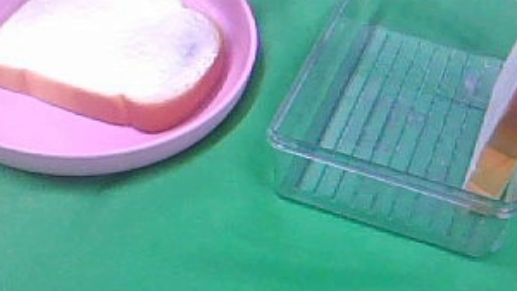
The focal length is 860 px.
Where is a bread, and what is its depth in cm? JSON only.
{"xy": [105, 49], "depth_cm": 49.8}
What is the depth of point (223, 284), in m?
0.429
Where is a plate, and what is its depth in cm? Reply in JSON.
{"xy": [14, 130], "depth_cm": 48.8}
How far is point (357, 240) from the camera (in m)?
0.454
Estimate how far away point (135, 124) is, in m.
0.489
